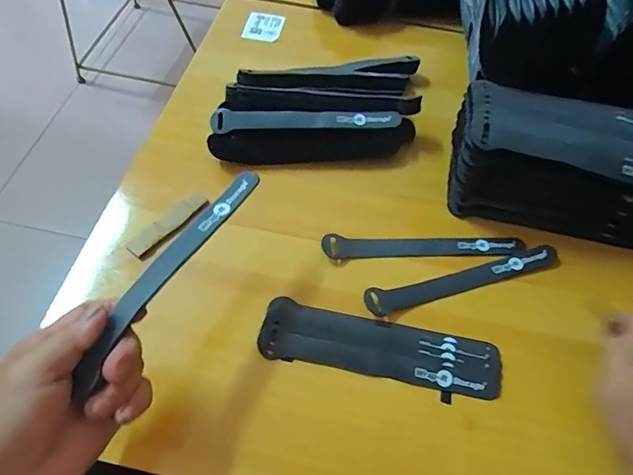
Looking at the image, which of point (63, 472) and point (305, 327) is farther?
point (305, 327)

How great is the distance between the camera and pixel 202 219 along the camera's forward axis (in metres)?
0.33

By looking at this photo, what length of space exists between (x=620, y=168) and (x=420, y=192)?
0.18m

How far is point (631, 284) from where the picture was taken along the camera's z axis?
0.42m

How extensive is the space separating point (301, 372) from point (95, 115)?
1235 millimetres

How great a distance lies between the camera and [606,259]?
17.03 inches

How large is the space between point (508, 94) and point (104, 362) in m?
0.39

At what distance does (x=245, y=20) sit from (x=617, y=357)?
0.58 meters

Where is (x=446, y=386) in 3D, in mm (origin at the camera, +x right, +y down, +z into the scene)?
(106, 121, 361)

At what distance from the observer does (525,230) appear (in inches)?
17.71

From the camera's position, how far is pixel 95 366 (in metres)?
0.27

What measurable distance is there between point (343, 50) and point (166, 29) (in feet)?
4.15

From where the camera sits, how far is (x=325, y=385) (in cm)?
36.4

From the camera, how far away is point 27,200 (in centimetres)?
115.4

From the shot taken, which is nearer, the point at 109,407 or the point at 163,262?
the point at 109,407

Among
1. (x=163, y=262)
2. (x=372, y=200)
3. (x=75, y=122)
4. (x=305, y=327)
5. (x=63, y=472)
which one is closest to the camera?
(x=63, y=472)

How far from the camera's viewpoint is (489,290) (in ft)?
1.35

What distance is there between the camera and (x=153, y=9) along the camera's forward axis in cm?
161.0

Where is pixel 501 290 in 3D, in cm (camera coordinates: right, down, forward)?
(17.2, 4.9, 41.3)

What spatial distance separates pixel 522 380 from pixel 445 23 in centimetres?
52.1

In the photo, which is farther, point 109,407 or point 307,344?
point 307,344

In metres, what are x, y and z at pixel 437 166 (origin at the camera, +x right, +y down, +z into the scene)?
(0.133, -0.078, 0.488)

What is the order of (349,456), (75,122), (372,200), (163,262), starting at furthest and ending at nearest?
(75,122), (372,200), (349,456), (163,262)
